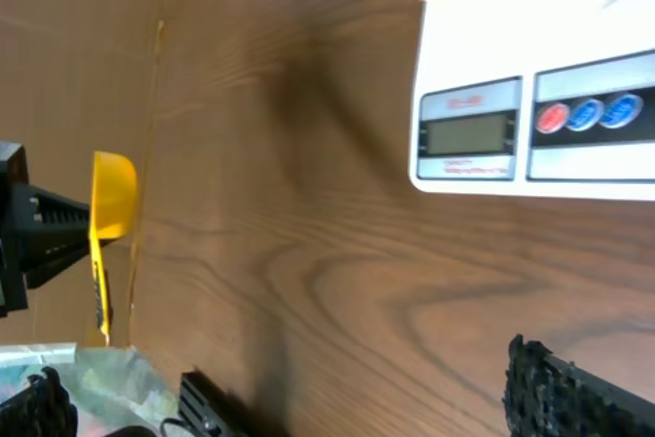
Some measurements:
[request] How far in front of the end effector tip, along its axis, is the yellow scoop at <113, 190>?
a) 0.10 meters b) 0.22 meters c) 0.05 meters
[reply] b
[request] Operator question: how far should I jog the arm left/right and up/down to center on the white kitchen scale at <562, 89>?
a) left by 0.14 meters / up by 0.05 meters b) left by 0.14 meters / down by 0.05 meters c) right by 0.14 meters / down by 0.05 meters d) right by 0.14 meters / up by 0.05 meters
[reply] d
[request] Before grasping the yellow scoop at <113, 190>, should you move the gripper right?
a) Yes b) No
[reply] b
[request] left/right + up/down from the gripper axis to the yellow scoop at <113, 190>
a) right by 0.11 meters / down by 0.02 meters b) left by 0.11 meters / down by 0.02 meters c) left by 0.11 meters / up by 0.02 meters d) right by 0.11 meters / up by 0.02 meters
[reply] b
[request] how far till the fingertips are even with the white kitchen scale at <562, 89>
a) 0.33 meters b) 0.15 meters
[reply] b
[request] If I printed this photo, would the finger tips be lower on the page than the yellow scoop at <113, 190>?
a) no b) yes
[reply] b
